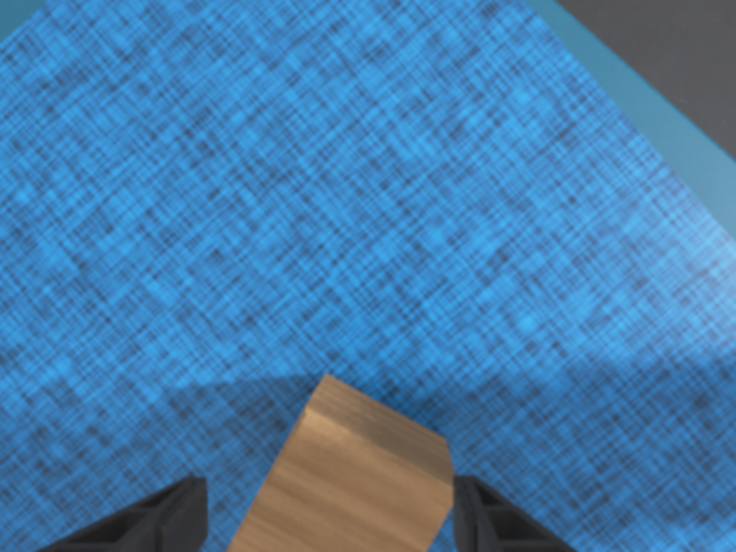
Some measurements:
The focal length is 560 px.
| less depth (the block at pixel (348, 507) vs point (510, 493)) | the block at pixel (348, 507) |
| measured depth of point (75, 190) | 22 centimeters |
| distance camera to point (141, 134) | 22 centimeters |
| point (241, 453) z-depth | 22 centimeters |
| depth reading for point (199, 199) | 22 centimeters |
